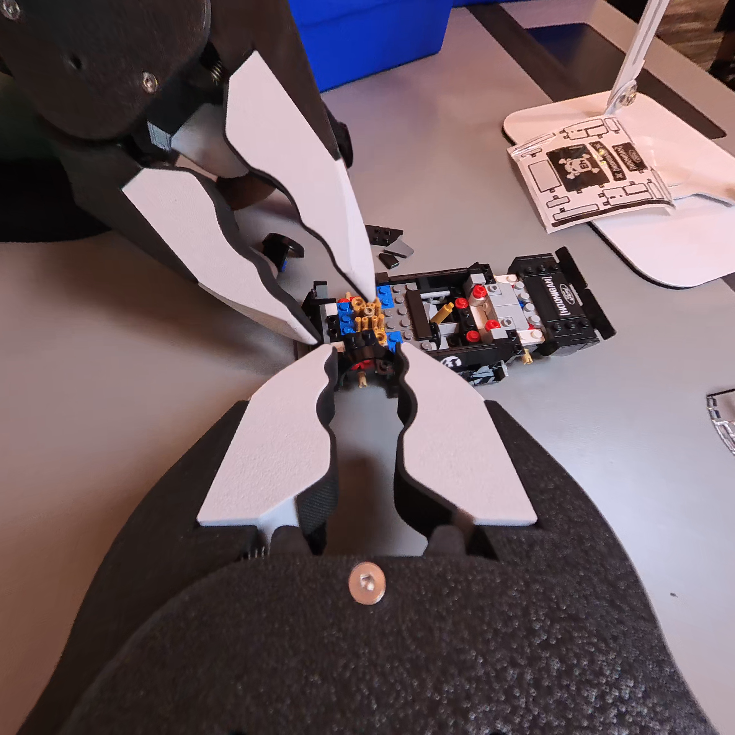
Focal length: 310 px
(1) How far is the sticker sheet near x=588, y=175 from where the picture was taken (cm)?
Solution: Roughly 24.4 cm
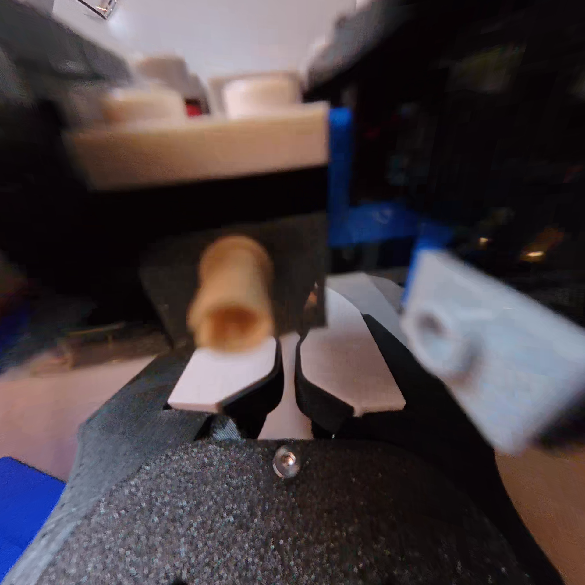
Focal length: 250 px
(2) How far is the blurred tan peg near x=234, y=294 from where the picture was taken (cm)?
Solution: Roughly 3.0 cm
